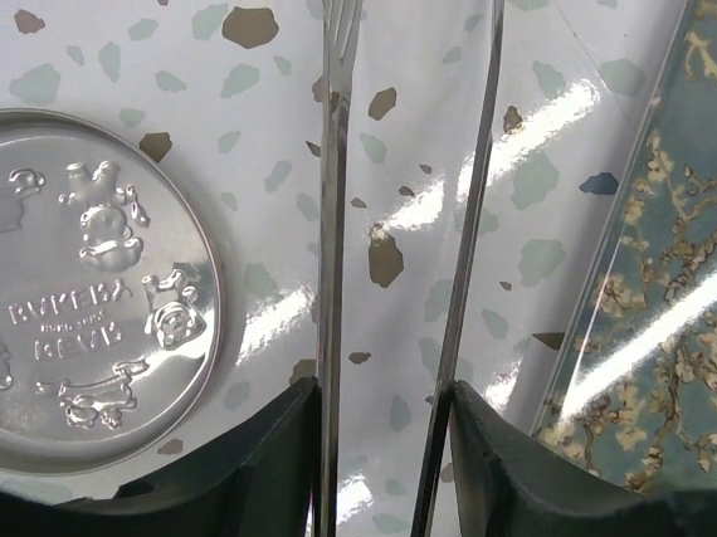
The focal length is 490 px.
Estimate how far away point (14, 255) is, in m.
0.19
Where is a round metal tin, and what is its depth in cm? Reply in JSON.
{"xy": [110, 289], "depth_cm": 19.6}
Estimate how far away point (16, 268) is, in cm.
19.5
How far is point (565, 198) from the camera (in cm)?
19.6
